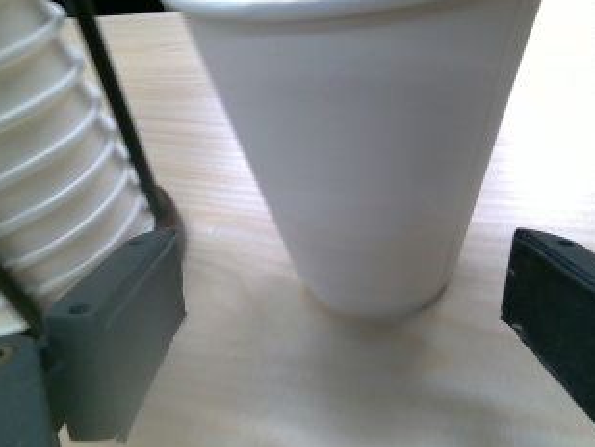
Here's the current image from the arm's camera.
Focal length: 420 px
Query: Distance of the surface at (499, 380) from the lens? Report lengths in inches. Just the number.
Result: 4.8
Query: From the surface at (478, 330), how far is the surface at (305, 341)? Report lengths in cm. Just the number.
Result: 5.7
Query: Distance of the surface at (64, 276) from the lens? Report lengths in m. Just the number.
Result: 0.142
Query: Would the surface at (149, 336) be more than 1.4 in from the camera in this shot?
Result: Yes
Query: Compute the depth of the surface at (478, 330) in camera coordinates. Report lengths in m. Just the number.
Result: 0.135
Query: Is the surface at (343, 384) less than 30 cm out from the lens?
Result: Yes
